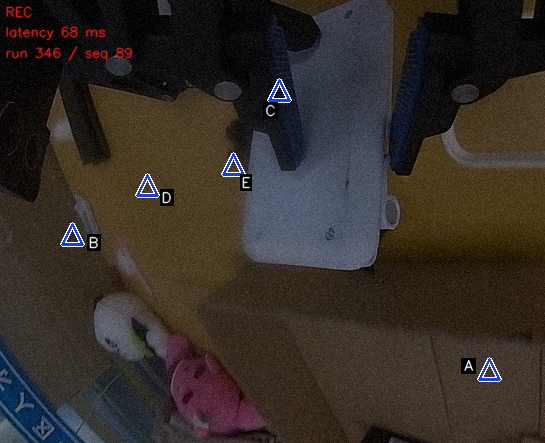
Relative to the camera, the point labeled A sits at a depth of 0.21 metres.
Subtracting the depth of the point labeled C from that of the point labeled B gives 0.67 metres.
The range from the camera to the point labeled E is 0.31 metres.
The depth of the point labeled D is 0.44 metres.
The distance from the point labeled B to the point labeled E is 0.63 metres.
